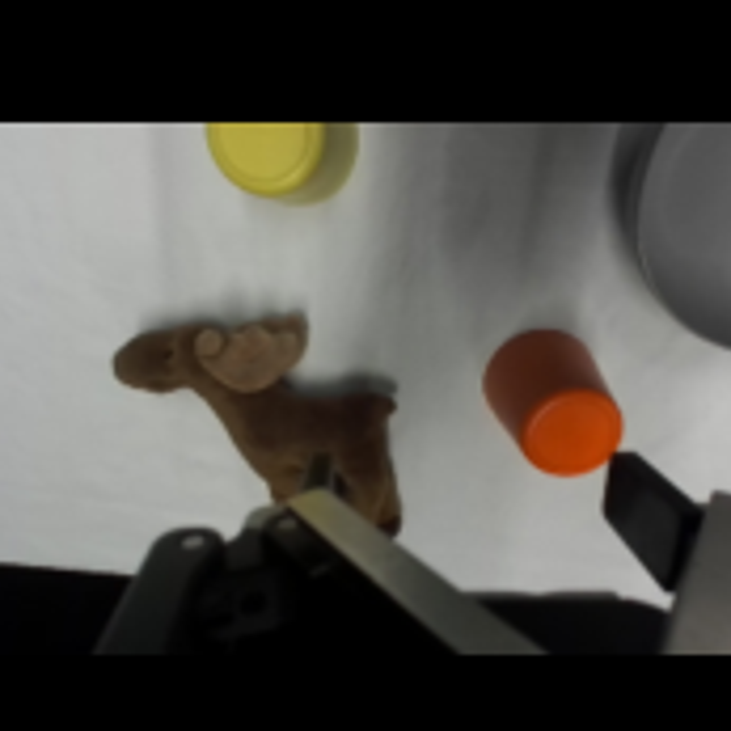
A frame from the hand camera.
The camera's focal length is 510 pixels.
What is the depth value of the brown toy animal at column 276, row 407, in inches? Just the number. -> 13.2
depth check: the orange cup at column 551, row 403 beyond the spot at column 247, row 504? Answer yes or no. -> No.
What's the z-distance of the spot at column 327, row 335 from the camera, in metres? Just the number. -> 0.363
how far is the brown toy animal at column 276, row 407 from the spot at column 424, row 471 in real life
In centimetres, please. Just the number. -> 13.1
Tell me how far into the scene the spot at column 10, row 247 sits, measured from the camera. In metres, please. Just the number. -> 0.358
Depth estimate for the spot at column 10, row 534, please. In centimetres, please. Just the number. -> 44.2
